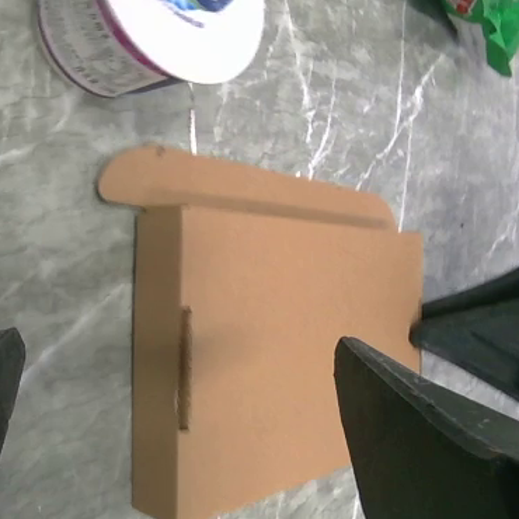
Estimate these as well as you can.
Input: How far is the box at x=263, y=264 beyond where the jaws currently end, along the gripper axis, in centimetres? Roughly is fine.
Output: ~8 centimetres
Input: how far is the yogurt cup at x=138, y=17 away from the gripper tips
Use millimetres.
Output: ~101 millimetres
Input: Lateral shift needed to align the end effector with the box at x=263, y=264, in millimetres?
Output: right: 34 millimetres
